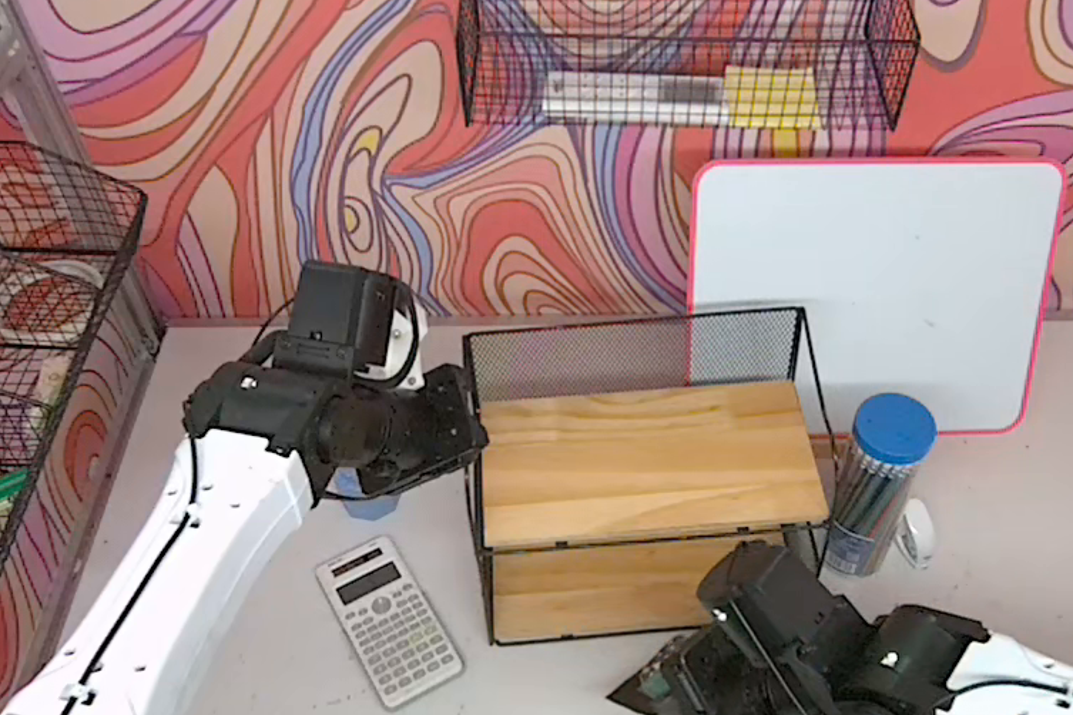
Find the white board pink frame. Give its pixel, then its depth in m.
(931, 281), 0.992 m
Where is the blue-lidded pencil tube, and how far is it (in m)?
(889, 433), 0.870 m
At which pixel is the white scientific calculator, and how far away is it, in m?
(398, 643), 0.950 m
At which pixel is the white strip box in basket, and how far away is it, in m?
(582, 96), 0.829 m
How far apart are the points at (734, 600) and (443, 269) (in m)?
0.694
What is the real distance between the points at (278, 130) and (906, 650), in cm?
81.7
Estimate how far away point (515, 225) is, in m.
1.158
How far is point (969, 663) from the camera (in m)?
0.570
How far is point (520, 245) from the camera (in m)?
1.187
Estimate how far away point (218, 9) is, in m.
0.973
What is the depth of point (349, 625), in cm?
96.4
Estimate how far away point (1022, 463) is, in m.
1.095
